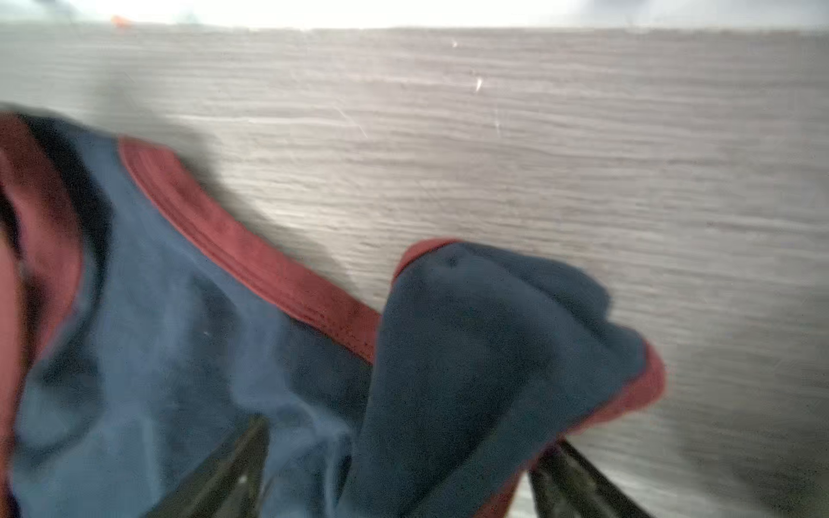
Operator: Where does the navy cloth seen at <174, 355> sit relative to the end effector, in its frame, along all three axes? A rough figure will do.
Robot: Left: 9 cm, then up: 0 cm, then forward: 3 cm.
